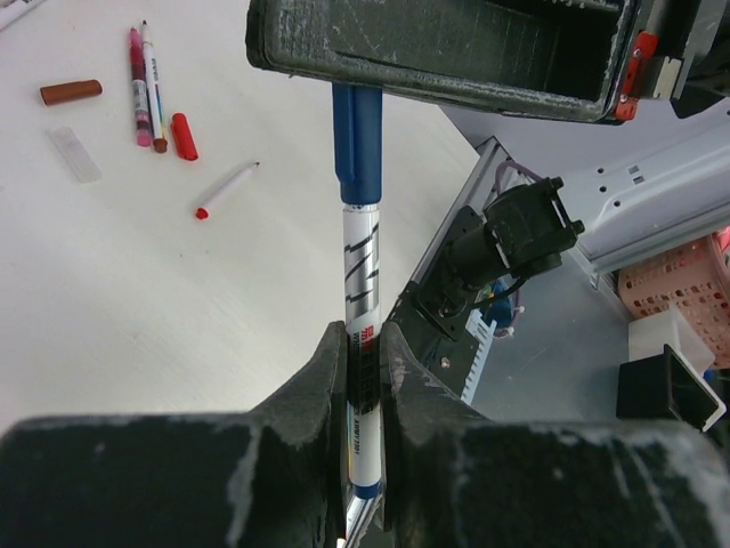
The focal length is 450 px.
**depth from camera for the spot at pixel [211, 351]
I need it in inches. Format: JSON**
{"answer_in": 12.7}

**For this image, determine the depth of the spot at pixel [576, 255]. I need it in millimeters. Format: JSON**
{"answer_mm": 771}

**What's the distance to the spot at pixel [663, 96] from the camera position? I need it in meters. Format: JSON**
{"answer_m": 0.108}

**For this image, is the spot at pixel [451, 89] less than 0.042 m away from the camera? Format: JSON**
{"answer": false}

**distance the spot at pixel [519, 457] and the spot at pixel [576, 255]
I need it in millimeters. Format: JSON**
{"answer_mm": 816}

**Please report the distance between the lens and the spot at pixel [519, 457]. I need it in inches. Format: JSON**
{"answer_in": 1.3}

